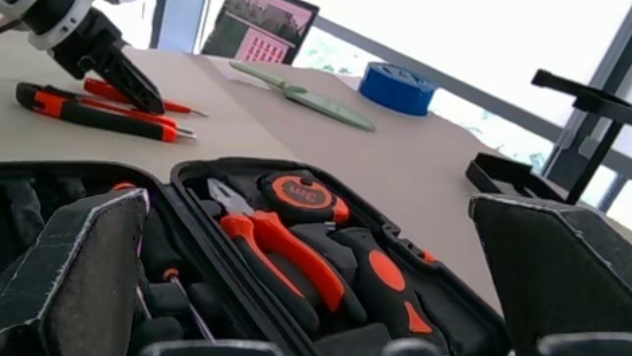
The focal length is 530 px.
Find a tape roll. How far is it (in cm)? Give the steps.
Location: (391, 86)
Opposite edges: (365, 74), (429, 103)
Apparent size = sqrt((429 - 365)^2 + (103 - 74)^2) = 70 px
Real size ≈ 10.9 cm
Depth = focal length * real size / apparent size = 530 * 10.9 / 70 = 82.5 cm
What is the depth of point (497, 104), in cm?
94.4
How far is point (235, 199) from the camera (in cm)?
36.1
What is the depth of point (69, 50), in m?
0.457
